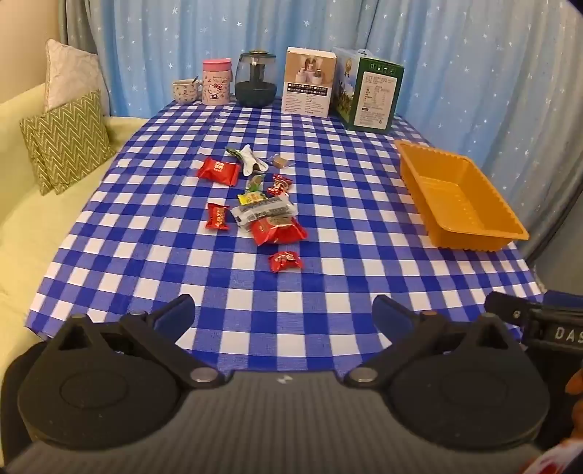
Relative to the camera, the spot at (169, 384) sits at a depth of 5.3 cm.
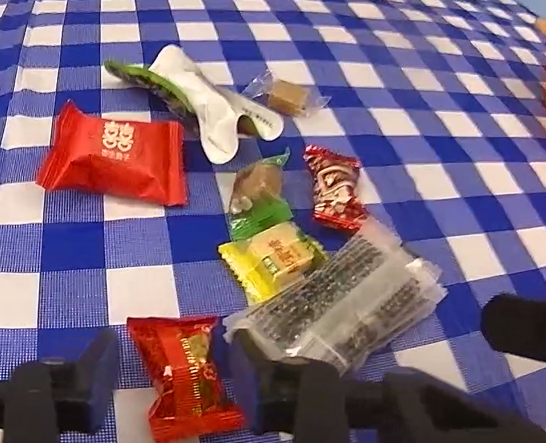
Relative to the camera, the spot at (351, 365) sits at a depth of 16.7 cm.
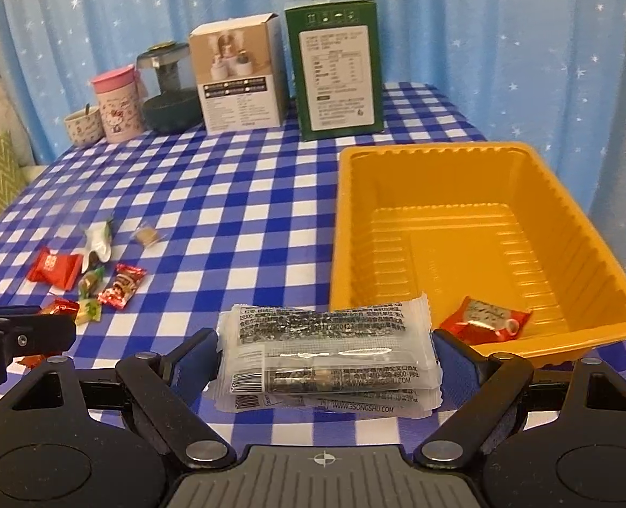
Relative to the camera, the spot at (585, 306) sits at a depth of 25.6 cm.
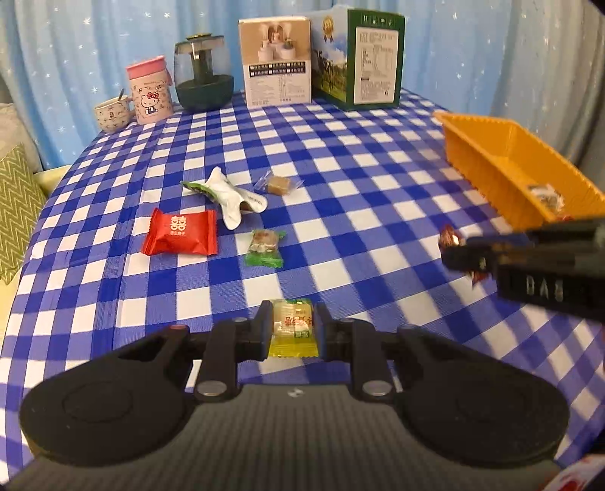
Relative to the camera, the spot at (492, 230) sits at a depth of 25.8 cm.
